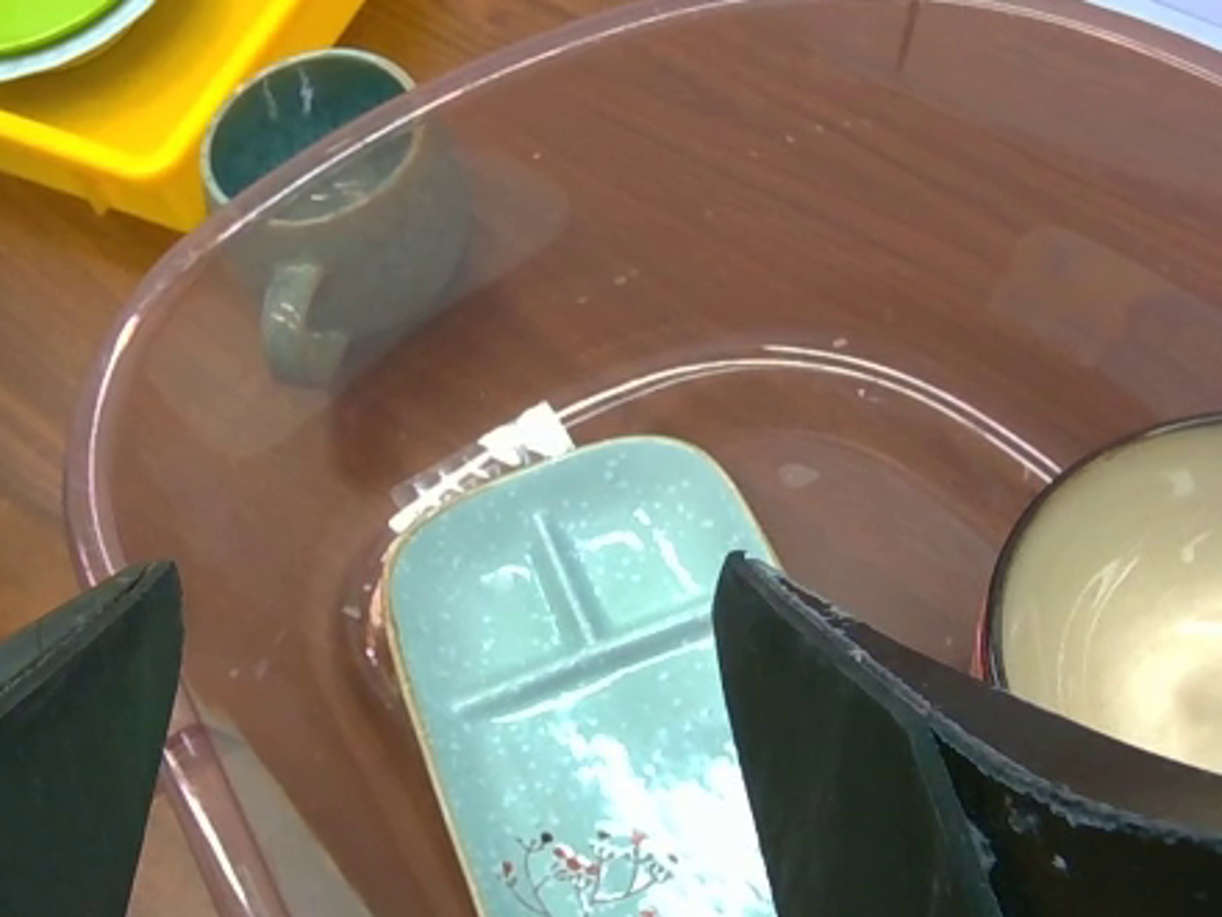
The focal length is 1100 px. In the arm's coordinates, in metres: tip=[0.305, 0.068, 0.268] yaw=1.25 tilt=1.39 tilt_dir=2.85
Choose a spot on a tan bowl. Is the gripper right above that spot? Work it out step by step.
Tan bowl: pixel (1151, 615)
Going straight down, the gripper lands at: (569, 862)
Error right in the picture ≈ 0.163 m
Error up in the picture ≈ 0.045 m
Picture right, in the arm's axes = (cos(yaw), sin(yaw)) = (cos(1.25), sin(1.25)) = (0.315, 0.949)
Picture up, in the arm's axes = (-sin(yaw), cos(yaw)) = (-0.949, 0.315)
Move = error right × picture right + error up × picture up = 0.163 × (0.315, 0.949) + 0.045 × (-0.949, 0.315) = (0.009, 0.169) m
Target = tip + move = (0.305, 0.068) + (0.009, 0.169) = (0.314, 0.237) m
Distance to move = √(0.009² + 0.169²) = 0.169 m
Lined up (within 0.02 m)? 0.169 ≥ 0.02, so no
